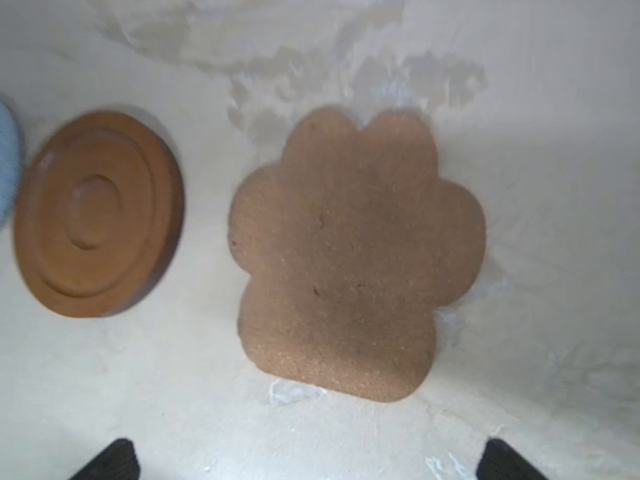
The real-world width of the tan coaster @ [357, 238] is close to 116 millimeters.
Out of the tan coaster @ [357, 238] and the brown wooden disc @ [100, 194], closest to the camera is the tan coaster.
